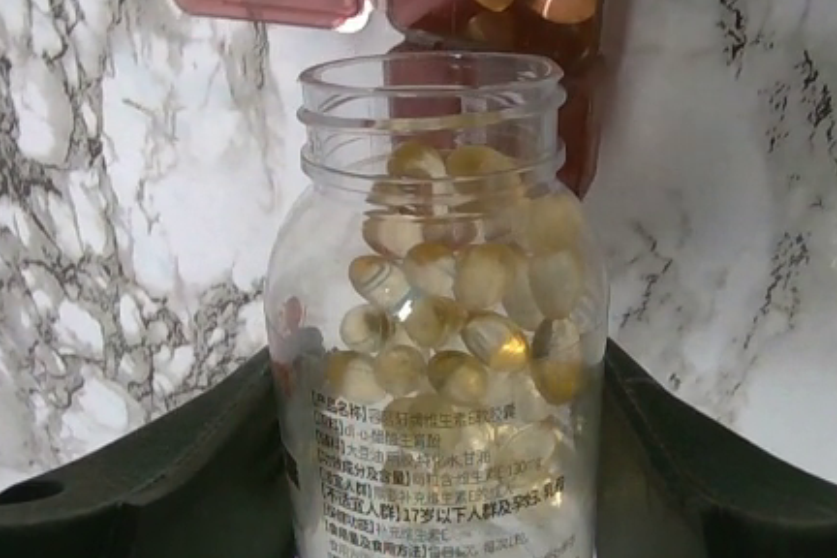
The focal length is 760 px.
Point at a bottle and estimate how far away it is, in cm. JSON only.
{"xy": [436, 281], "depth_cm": 9.4}
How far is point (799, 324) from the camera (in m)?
0.16
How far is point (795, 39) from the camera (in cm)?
12.7
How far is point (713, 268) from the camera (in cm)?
15.7
